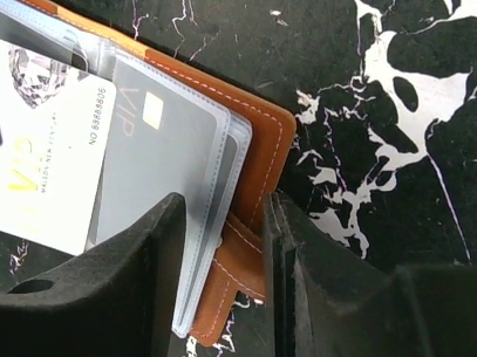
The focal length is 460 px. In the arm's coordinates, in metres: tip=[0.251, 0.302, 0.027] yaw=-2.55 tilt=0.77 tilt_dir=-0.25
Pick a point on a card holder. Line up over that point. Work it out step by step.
Card holder: at (236, 269)
Going straight down, the gripper lands at: (223, 200)
Gap right in the picture ≈ 0.004 m
Gap up in the picture ≈ -0.027 m
Picture right, in the arm's axes = (cos(yaw), sin(yaw)) = (cos(-2.55), sin(-2.55)) = (-0.830, -0.558)
Picture up, in the arm's axes = (-sin(yaw), cos(yaw)) = (0.558, -0.830)
Move = gap right · picture right + gap up · picture up = 0.004 · (-0.830, -0.558) + (-0.027) · (0.558, -0.830) = (-0.018, 0.020) m
New position = tip + move = (0.251, 0.302) + (-0.018, 0.020) = (0.233, 0.322) m
Length of the move = √((-0.018)² + 0.020²) = 0.027 m
Lined up already (within 0.02 m)? 0.027 ≥ 0.02, so no
